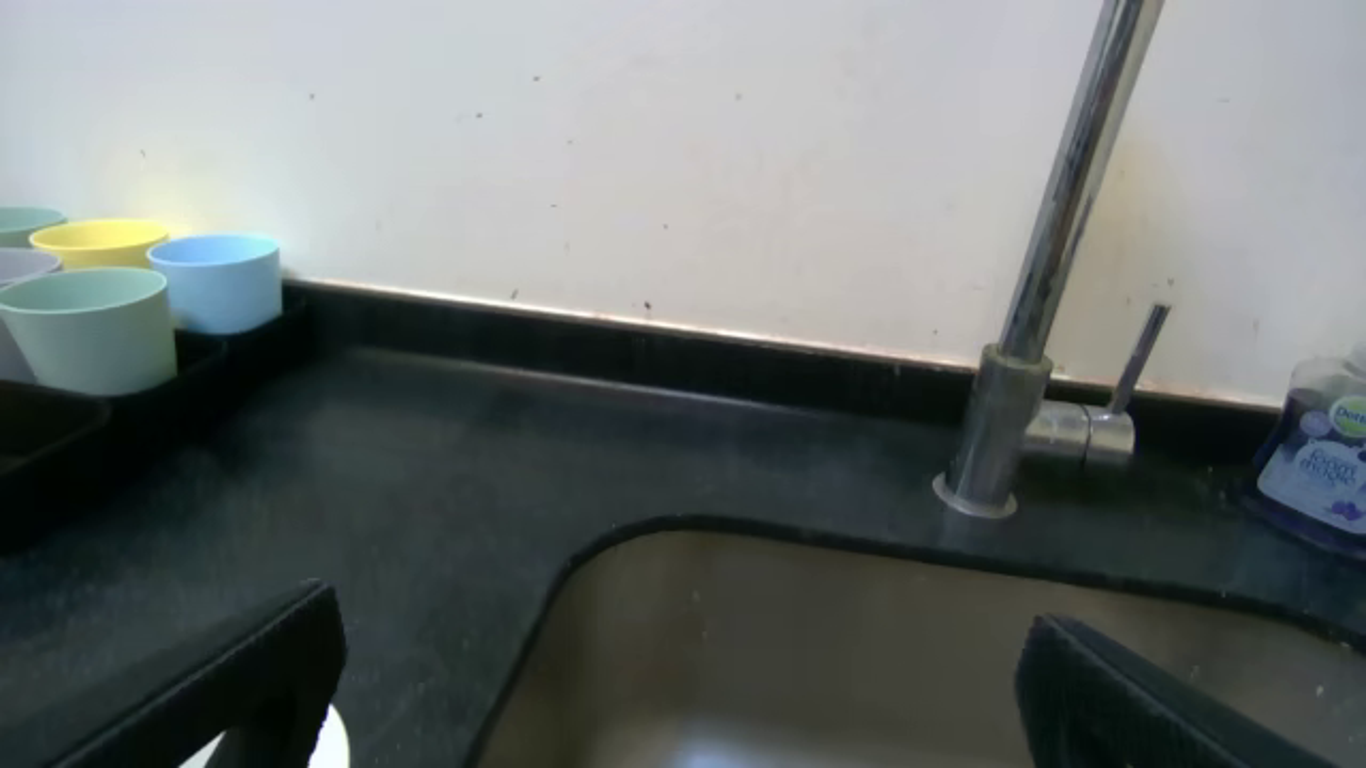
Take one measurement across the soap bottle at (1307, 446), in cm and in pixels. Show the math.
Physical size ≈ 9.6 cm
Edges: (1307, 361), (1307, 538)
Size in pixels = 538 - 361 = 177 px
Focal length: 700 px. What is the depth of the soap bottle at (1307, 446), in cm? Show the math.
Distance from the camera = focal length × physical size / size in pixels = 700 × 9.6 / 177 = 38.0 cm
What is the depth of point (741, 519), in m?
0.355
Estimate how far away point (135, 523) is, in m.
0.327
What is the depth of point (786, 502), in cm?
36.9
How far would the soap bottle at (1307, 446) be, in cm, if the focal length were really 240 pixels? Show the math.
Distance from the camera = focal length × physical size / size in pixels = 240 × 9.6 / 177 = 13.0 cm
